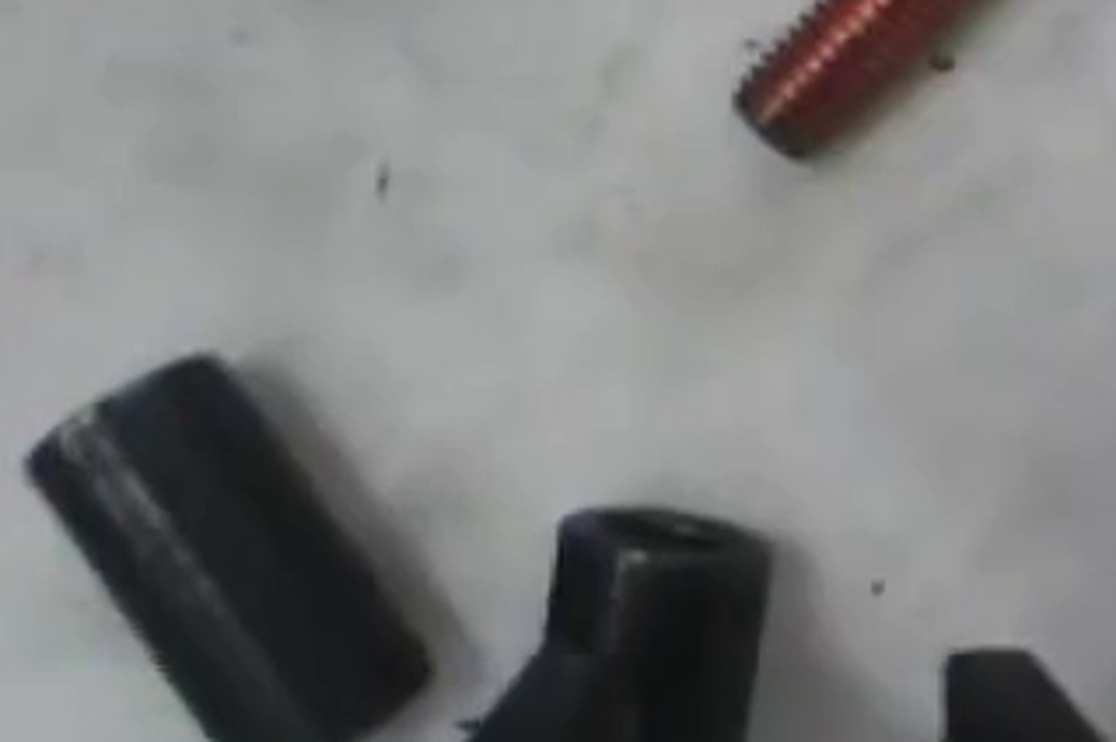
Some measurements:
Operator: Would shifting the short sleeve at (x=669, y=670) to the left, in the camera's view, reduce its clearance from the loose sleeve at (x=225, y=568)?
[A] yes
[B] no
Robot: A
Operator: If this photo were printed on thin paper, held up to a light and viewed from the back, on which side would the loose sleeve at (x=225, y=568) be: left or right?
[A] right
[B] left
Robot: A
